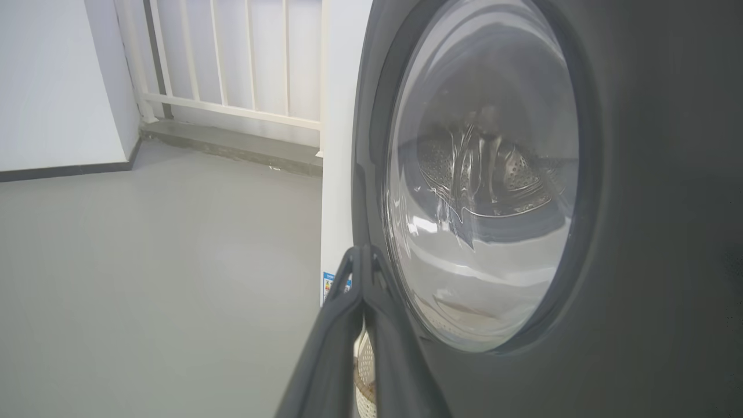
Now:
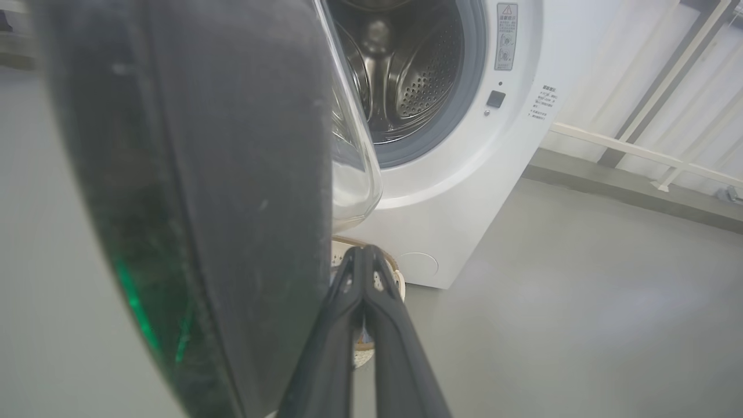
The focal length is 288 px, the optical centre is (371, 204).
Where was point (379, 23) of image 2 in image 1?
[492, 107]
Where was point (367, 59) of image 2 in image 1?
[480, 140]
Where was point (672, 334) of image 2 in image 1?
out of view
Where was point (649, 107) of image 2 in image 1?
out of view
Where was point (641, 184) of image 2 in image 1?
out of view
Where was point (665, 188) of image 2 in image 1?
out of view
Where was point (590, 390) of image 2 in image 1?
out of view
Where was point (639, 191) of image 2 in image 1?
out of view
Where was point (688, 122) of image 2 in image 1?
out of view
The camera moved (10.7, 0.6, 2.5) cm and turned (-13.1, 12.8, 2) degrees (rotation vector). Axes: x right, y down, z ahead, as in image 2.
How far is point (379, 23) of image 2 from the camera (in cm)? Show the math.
In image 1: (492, 107)
Lens distortion: small
Without the rotation = (492, 107) rotated by (13.1, -12.8, -2) degrees = (426, 32)
Shift in x = 426 - 379 = 47 px
Pixels from centre = 426 - 371 = 55 px
Depth = (focal length * move right - pixels from centre * move ahead) / shift = (288 * 10.7 - 55 * 2.5) / 47 = (3081.6 - 137.5) / 47 = 2944.1 / 47 = 62.6 cm
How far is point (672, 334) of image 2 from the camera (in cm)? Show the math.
In image 1: out of view, so can't triangulate
Estimated depth: about 71.9 cm
